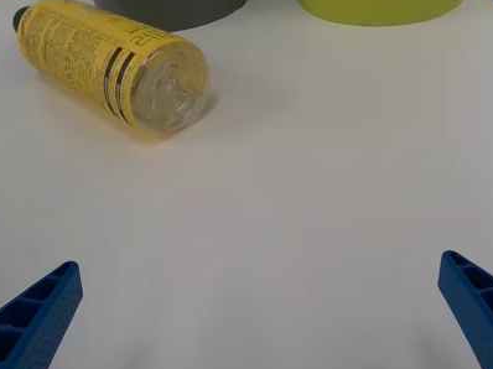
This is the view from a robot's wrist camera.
The width across the yellow bottle at [138, 74] works out to 6 cm.
The z-distance from the camera to the yellow bottle at [138, 74] is 28 cm.
